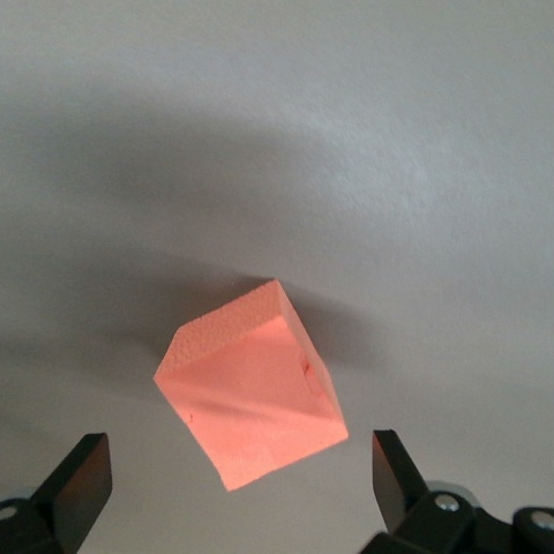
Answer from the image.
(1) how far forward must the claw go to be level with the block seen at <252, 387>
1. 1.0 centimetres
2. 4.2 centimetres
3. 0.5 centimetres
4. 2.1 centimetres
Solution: 4
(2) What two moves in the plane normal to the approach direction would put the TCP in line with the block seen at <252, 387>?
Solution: 0.3 centimetres right and 1.3 centimetres up
